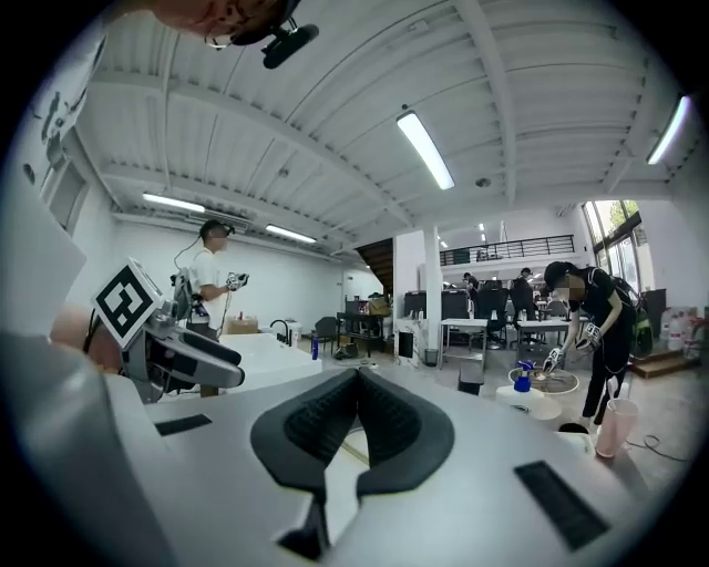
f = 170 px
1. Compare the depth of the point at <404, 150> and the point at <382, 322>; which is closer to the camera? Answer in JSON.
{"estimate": "point at <404, 150>"}
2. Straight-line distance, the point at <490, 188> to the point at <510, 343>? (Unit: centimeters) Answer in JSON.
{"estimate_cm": 288}
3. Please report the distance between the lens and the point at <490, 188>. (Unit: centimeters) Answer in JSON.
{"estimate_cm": 225}
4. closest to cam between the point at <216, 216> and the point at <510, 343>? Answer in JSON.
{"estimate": "point at <510, 343>"}
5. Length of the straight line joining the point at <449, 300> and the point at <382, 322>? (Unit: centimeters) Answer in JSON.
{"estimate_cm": 158}
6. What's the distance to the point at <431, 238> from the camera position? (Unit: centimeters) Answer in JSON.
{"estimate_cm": 324}
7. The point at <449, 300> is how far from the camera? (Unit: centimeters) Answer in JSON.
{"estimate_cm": 314}
